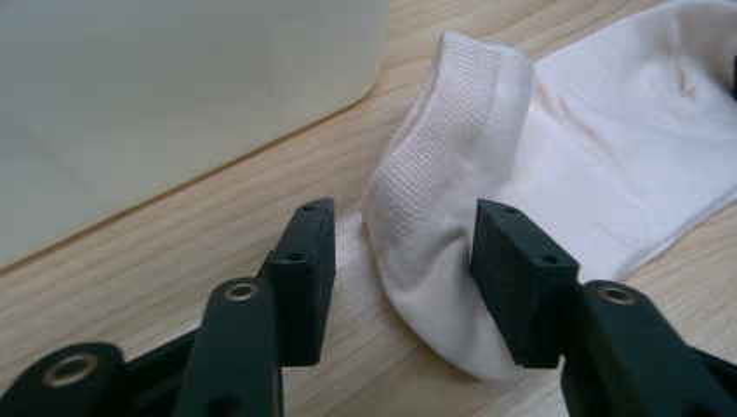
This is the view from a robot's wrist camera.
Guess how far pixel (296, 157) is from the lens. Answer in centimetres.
13.8 centimetres
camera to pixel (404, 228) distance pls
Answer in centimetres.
9.6 centimetres
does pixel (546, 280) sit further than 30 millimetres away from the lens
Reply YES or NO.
YES
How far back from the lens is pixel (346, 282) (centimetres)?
11.5 centimetres
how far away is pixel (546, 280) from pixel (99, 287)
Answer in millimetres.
120 millimetres
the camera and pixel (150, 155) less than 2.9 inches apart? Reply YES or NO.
NO
